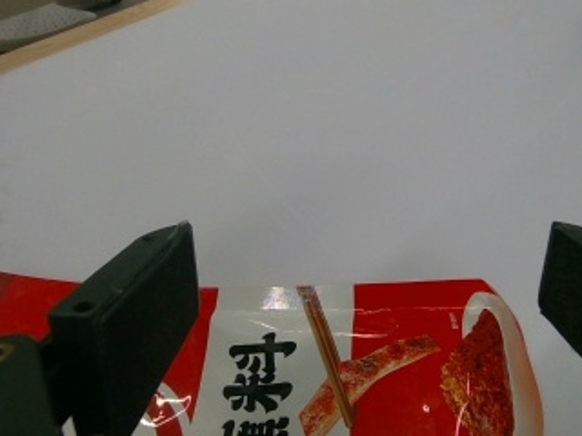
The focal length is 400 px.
Operator: Depth of the red printed snack packet at pixel (377,364) from the viewer?
A: 41 mm
B: 133 mm
C: 74 mm
Robot: B
Operator: Depth of point (579,44) from the viewer?
A: 256 mm
B: 378 mm
Robot: A
Operator: Depth of point (51,364) from the viewer?
A: 63 mm
B: 44 mm
Robot: A
